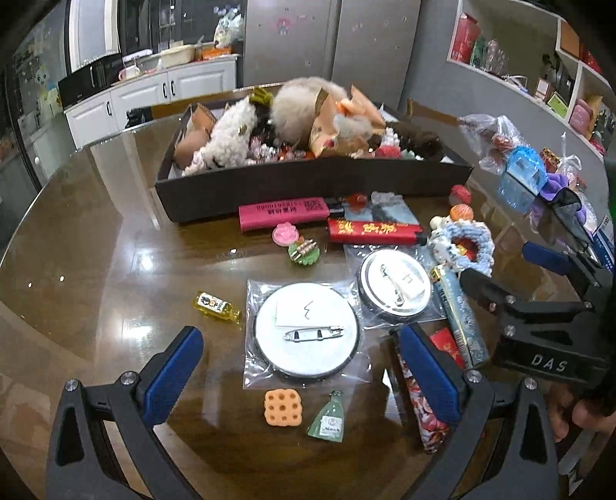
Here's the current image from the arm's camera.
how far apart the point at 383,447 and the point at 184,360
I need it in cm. Approx. 10.8 centimeters.
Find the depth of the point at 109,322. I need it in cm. Approx. 11.5 centimeters.
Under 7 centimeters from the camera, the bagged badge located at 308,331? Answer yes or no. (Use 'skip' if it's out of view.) No.
